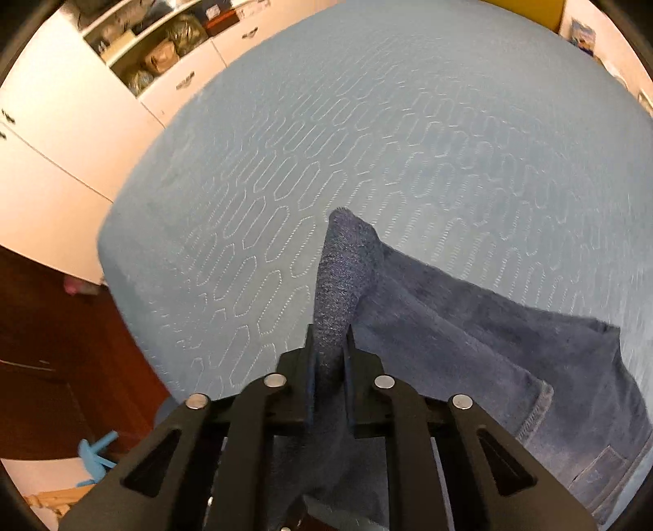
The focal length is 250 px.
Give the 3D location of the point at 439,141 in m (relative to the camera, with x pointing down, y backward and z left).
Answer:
(-0.156, -0.255, -0.135)

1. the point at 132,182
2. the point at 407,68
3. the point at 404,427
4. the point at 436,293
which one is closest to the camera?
the point at 404,427

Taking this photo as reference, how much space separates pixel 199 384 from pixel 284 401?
0.746ft

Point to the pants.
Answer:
(509,360)

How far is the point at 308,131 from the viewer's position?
0.297 meters

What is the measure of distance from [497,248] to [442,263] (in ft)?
0.214

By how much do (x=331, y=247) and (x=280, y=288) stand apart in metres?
0.114

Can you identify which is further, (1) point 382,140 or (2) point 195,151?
(2) point 195,151

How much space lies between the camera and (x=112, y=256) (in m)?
0.334

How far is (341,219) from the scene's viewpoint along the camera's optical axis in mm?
156

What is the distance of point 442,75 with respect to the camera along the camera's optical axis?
0.291 m

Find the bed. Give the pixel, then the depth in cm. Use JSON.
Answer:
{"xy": [408, 122], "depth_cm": 27.2}

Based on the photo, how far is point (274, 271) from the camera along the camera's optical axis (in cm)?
25.0

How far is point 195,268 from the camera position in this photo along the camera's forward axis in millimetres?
273

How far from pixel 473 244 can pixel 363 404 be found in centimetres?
21.0

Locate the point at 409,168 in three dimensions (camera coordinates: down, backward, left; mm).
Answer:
(-113, -253, -90)

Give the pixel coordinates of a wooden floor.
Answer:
(53, 360)

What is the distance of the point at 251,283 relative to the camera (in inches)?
9.91

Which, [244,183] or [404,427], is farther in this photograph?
[244,183]

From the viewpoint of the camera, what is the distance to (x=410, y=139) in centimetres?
26.3
